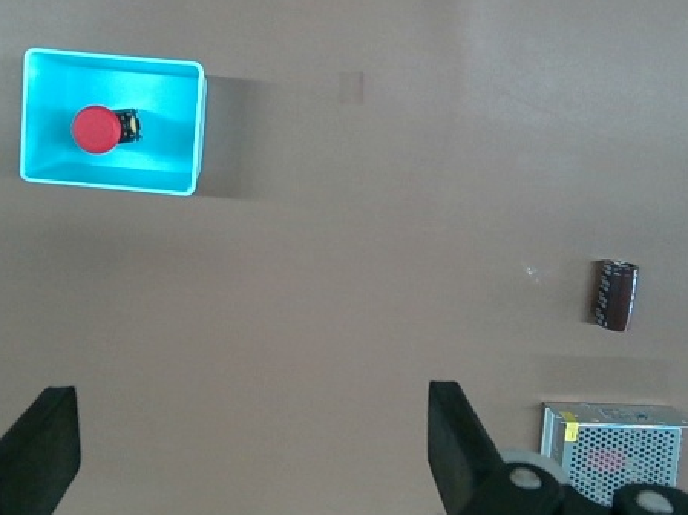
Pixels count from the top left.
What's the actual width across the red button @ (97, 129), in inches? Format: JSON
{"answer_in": 1.5}
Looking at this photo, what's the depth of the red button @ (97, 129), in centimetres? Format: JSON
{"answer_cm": 47.7}
